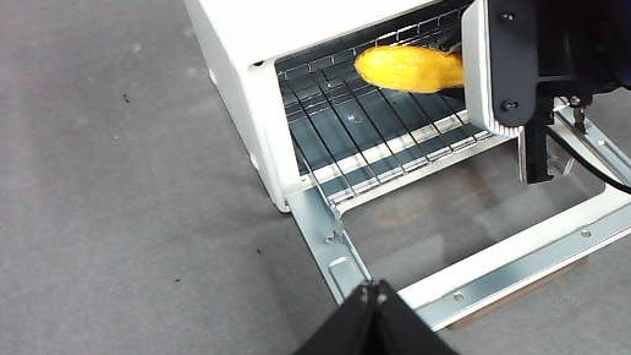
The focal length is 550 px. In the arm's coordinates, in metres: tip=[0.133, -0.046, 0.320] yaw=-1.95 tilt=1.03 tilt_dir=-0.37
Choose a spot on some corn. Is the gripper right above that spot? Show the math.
Corn: at (407, 70)
Where the gripper would land: below the picture
Gap right in the picture ≈ 0.019 m
Gap up in the picture ≈ 0.230 m
Picture right, in the arm's axes = (cos(yaw), sin(yaw)) = (cos(-1.95), sin(-1.95)) = (-0.370, -0.929)
Picture up, in the arm's axes = (-sin(yaw), cos(yaw)) = (0.929, -0.370)
Move = gap right × picture right + gap up × picture up = 0.019 × (-0.370, -0.929) + 0.230 × (0.929, -0.370) = (0.207, -0.103) m
Target = tip + move = (0.133, -0.046) + (0.207, -0.103) = (0.340, -0.149) m
Length of the move = √(0.207² + (-0.103)²) = 0.231 m
Lined up (within 0.02 m)? 0.231 ≥ 0.02, so no
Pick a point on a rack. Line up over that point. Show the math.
Rack: at (377, 126)
Where the gripper would land: below the picture
Gap right in the picture ≈ -0.004 m
Gap up in the picture ≈ 0.304 m
Picture right, in the arm's axes = (cos(yaw), sin(yaw)) = (cos(-1.95), sin(-1.95)) = (-0.370, -0.929)
Picture up, in the arm's axes = (-sin(yaw), cos(yaw)) = (0.929, -0.370)
Move = gap right × picture right + gap up × picture up = -0.004 × (-0.370, -0.929) + 0.304 × (0.929, -0.370) = (0.284, -0.109) m
Target = tip + move = (0.133, -0.046) + (0.284, -0.109) = (0.417, -0.155) m
Length of the move = √(0.284² + (-0.109)²) = 0.304 m
Lined up already (within 0.02 m)? 0.304 ≥ 0.02, so no
